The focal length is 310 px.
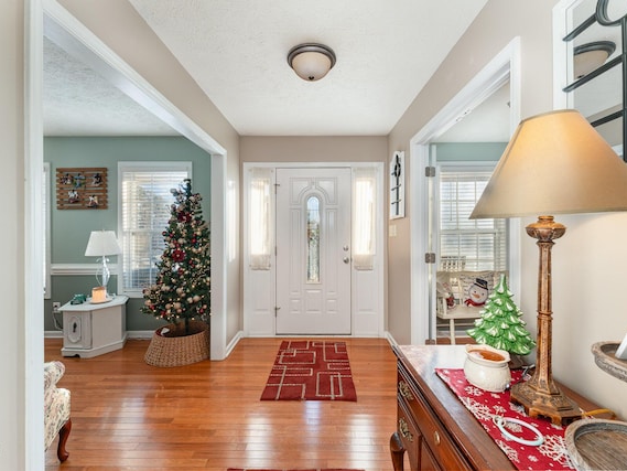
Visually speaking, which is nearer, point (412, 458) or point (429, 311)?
point (412, 458)

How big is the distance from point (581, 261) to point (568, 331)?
0.85 feet

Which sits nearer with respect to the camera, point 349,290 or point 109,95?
point 109,95

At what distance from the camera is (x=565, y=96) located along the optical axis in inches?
44.2

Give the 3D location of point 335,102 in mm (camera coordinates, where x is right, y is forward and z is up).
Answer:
(210, 2987, 1276)

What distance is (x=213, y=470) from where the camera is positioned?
69.3 inches

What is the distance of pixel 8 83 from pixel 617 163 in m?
1.74

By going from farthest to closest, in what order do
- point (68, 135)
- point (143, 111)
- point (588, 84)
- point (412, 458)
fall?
point (68, 135)
point (143, 111)
point (412, 458)
point (588, 84)

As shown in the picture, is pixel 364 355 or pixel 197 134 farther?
pixel 364 355

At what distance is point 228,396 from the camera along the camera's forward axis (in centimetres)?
256

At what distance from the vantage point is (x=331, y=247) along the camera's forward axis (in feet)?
13.3

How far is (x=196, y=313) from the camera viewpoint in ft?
11.0

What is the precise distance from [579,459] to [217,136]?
330 centimetres

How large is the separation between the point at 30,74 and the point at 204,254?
2484mm

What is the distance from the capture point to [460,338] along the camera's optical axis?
4045mm

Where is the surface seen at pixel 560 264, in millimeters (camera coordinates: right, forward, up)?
(905, 1142, -105)

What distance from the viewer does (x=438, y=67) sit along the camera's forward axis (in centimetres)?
233

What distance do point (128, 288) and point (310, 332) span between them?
239 centimetres

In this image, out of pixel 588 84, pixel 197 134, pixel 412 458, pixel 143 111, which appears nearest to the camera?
pixel 588 84

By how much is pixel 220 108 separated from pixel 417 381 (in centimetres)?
302

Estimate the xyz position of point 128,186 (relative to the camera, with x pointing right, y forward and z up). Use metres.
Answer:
(-2.37, 4.01, 0.62)

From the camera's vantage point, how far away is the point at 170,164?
4.02 m

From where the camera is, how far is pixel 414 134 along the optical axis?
9.41ft
